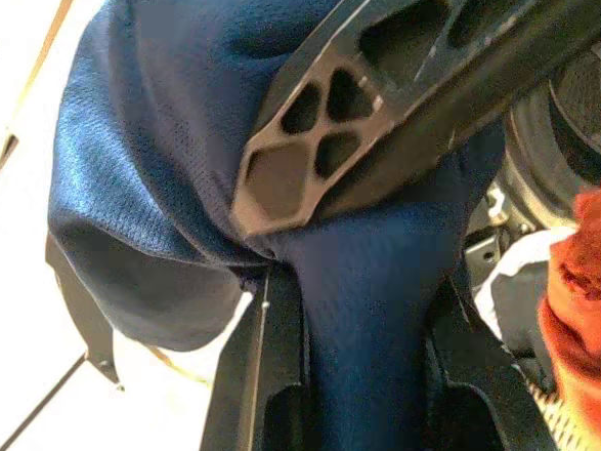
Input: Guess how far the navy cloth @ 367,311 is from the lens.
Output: 2.9 in or so.
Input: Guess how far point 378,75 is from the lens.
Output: 2.5 in or so.
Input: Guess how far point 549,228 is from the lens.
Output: 14.8 in or so.
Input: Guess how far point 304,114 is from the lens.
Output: 2.8 in or so.
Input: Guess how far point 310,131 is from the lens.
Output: 2.8 in or so.
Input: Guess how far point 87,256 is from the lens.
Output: 4.3 in or so.
